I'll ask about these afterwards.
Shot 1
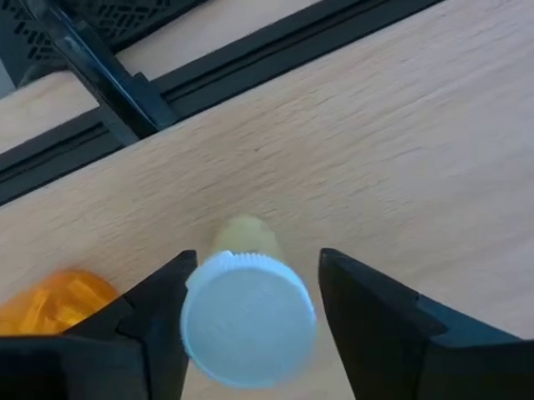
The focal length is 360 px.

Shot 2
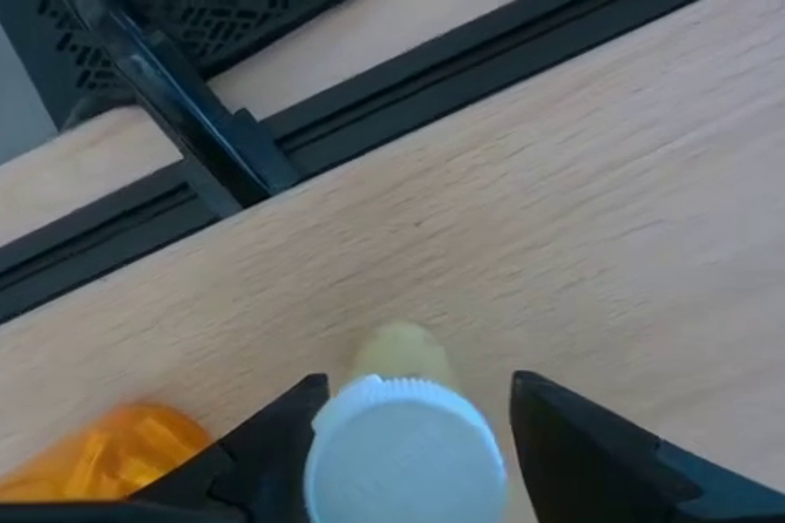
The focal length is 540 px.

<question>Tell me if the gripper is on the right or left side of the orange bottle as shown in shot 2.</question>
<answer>right</answer>
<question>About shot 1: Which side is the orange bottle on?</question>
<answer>left</answer>
